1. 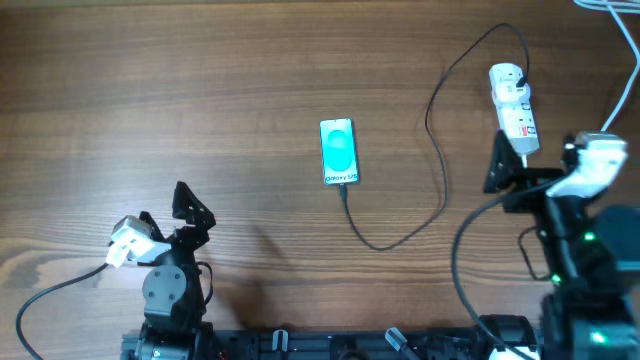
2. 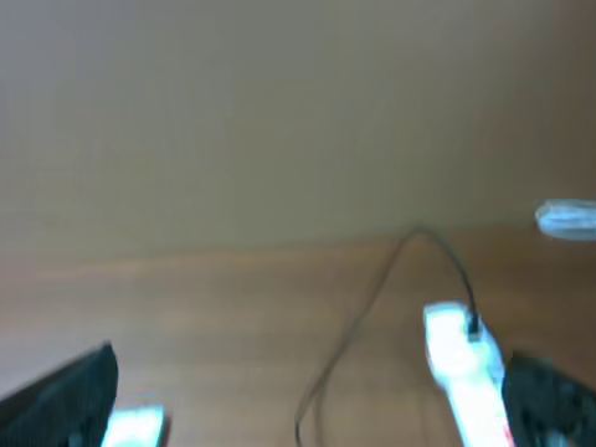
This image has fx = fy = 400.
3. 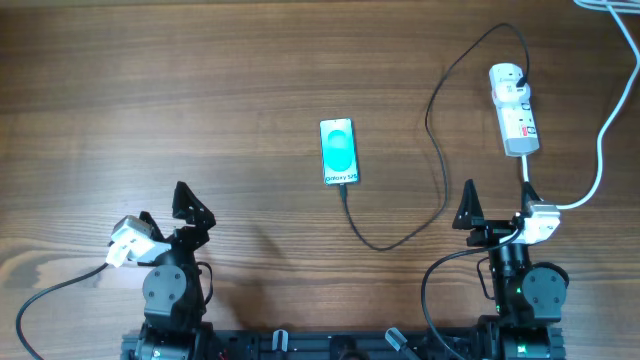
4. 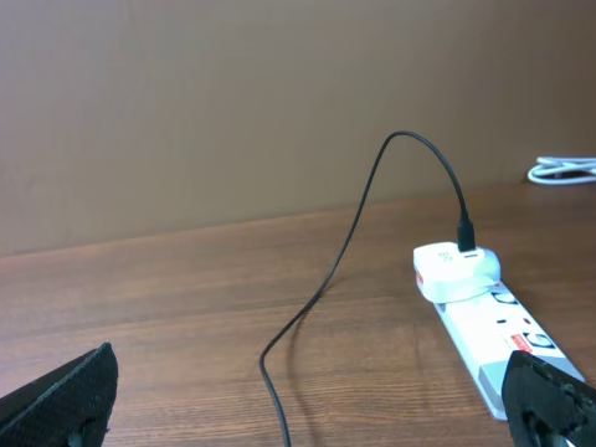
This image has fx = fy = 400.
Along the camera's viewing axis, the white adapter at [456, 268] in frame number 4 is 33.9 centimetres out.
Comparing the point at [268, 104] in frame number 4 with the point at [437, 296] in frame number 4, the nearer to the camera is the point at [437, 296] in frame number 4.
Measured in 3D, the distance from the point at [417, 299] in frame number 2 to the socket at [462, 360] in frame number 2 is 15.4 centimetres.
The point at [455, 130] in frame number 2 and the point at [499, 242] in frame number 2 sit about 19.2 centimetres from each other.
